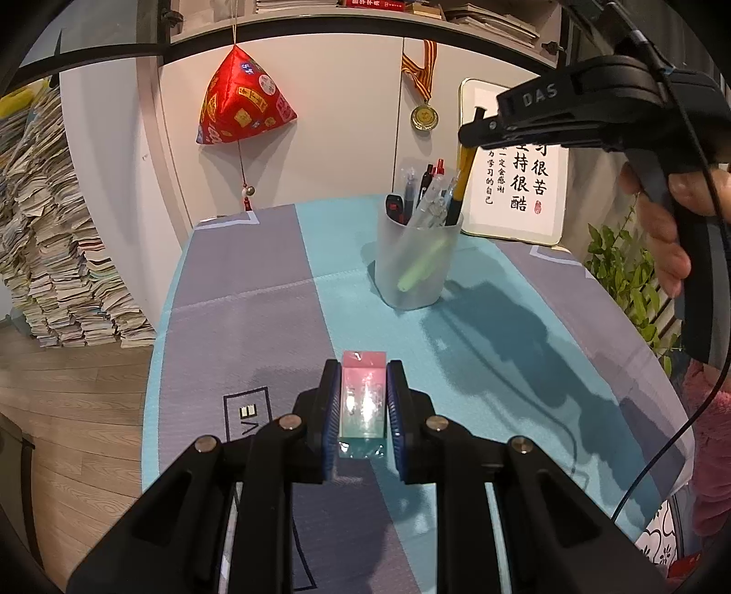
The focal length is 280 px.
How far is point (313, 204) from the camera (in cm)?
42.5
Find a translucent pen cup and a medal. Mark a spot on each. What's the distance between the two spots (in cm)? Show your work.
Translucent pen cup: pixel (412, 258), depth: about 22.9 cm
Medal: pixel (425, 118), depth: about 53.8 cm
Offset in the image plane: about 39.1 cm
Depth offset = 53.8 - 22.9 = 30.9 cm
Straight-line distance = sqrt(offset in the image plane^2 + depth offset^2) = sqrt(39.1^2 + 30.9^2) = 49.8 cm
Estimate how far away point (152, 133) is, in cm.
37.1
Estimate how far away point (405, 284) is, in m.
0.251
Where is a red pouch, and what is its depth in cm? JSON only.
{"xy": [245, 103], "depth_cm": 33.4}
